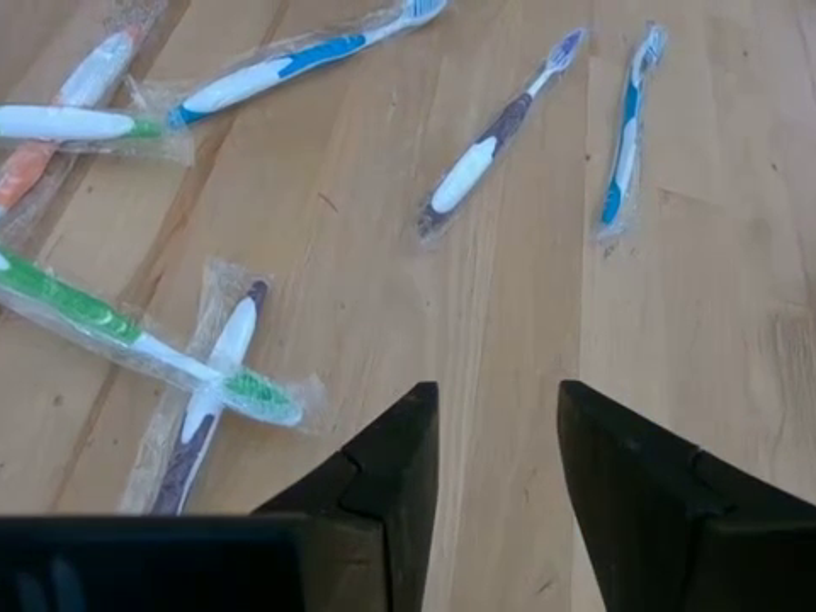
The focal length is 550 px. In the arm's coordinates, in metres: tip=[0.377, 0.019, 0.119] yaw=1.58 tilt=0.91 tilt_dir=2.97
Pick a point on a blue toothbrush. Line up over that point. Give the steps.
Blue toothbrush: at (650, 51)
Spot straight below the gripper: (406, 511)
Gap right in the picture ≈ 0.156 m
Gap up in the picture ≈ 0.305 m
Picture right, in the arm's axes = (cos(yaw), sin(yaw)) = (cos(1.58), sin(1.58)) = (-0.009, 1.000)
Picture up, in the arm's axes = (-sin(yaw), cos(yaw)) = (-1.000, -0.009)
Move = gap right * picture right + gap up * picture up = 0.156 * (-0.009, 1.000) + 0.305 * (-1.000, -0.009) = (-0.306, 0.153) m
New position = tip + move = (0.377, 0.019) + (-0.306, 0.153) = (0.071, 0.172) m
Length of the move = sqrt((-0.306)^2 + 0.153^2) = 0.342 m
Already lined up (within 0.02 m)? 0.342 >= 0.02, so no
